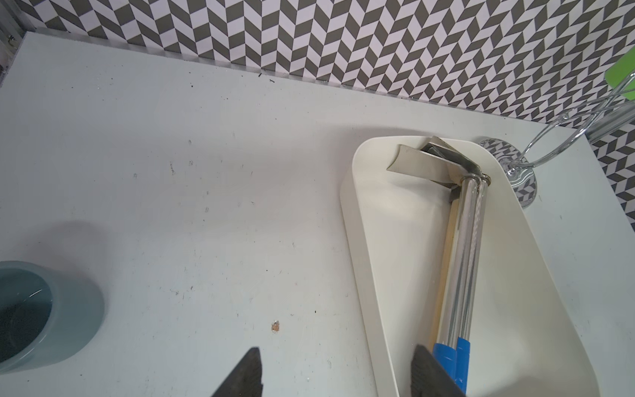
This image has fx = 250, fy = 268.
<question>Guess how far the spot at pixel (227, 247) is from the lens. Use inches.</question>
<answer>Depth: 12.6 inches.</answer>
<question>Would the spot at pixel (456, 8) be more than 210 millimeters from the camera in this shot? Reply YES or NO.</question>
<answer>YES</answer>
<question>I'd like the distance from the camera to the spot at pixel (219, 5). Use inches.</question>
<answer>Maybe 15.2 inches.</answer>
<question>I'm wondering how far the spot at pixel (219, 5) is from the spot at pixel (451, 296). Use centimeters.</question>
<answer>Looks like 51.0 centimeters.</answer>
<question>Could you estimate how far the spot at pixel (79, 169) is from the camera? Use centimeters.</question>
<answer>Depth: 31.5 centimeters.</answer>
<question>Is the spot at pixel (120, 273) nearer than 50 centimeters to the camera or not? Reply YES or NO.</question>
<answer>YES</answer>
